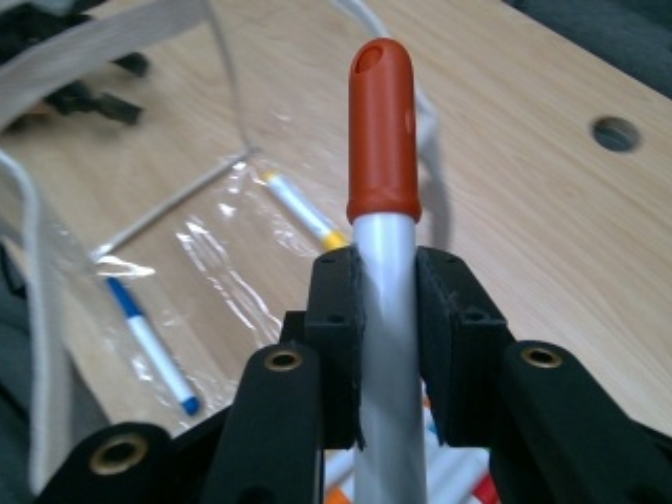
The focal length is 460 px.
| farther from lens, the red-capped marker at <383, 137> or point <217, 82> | Point <217, 82>. |
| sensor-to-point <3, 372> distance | 35.9 cm. |
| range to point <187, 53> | 51.8 cm. |
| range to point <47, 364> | 14.5 cm. |
